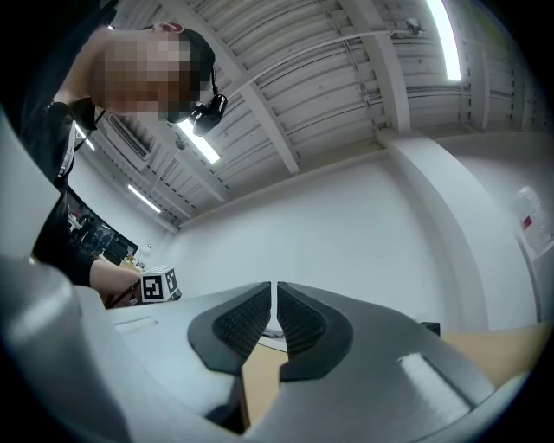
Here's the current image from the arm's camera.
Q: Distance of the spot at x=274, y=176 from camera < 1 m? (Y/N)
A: N
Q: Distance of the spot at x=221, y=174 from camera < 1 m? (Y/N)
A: N
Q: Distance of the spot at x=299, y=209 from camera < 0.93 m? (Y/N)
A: N
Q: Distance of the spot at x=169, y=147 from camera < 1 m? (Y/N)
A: N
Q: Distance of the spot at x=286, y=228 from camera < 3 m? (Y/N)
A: Y
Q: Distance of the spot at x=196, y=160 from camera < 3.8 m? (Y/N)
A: Y
